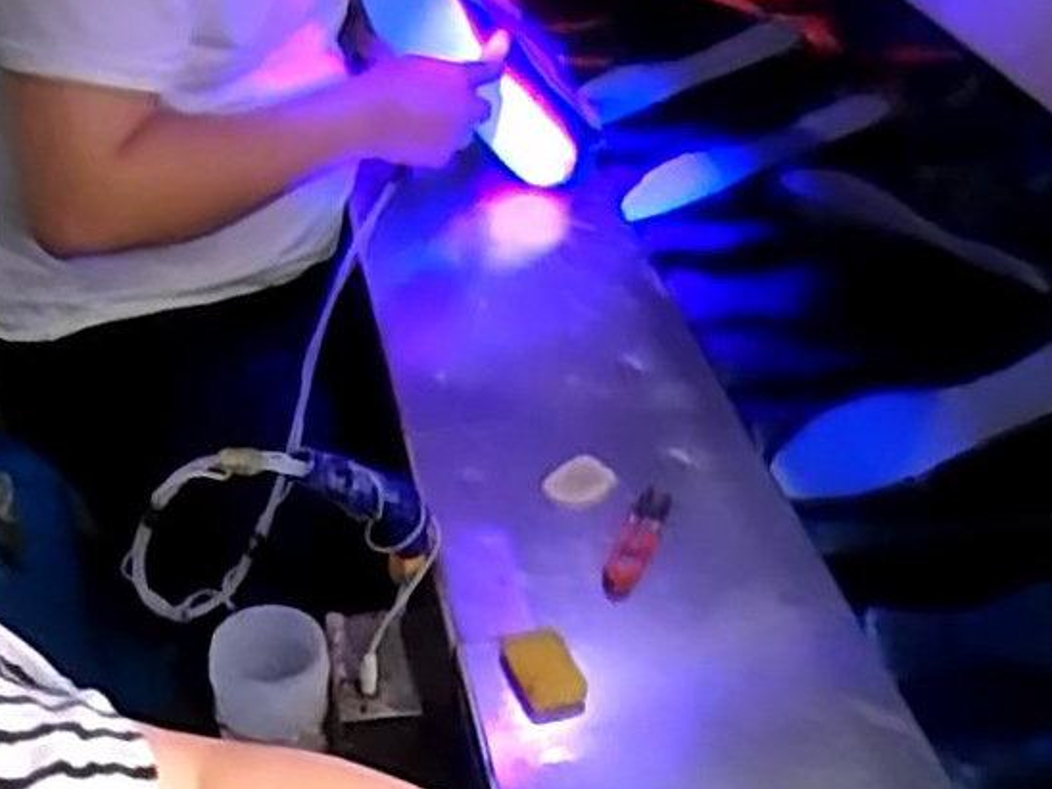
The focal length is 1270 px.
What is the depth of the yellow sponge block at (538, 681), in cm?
70.5
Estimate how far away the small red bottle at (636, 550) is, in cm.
78.5
